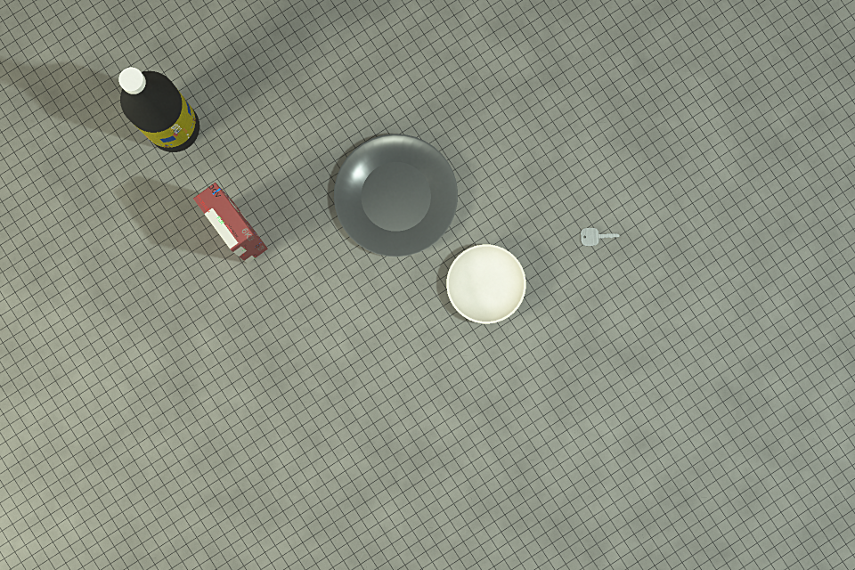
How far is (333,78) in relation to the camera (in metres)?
2.057

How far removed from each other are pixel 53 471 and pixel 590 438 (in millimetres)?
766

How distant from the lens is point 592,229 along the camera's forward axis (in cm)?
203.6

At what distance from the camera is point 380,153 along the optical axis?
2.037 metres

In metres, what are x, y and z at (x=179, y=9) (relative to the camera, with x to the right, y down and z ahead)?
(-0.363, -0.403, 2.065)

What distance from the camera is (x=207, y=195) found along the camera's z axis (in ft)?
6.109

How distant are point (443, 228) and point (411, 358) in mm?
192

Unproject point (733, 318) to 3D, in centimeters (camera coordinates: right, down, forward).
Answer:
(44.0, 4.8, 202.9)

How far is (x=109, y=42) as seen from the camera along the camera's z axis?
206.0 cm

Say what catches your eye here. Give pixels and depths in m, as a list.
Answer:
- bottle [158, 109]: 1.837 m
- box [230, 223]: 1.859 m

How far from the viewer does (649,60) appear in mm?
2060

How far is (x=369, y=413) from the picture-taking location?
201.6 cm

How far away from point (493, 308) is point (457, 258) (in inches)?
3.53

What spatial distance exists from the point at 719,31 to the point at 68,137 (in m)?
0.961

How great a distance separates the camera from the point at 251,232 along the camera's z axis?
1859 millimetres
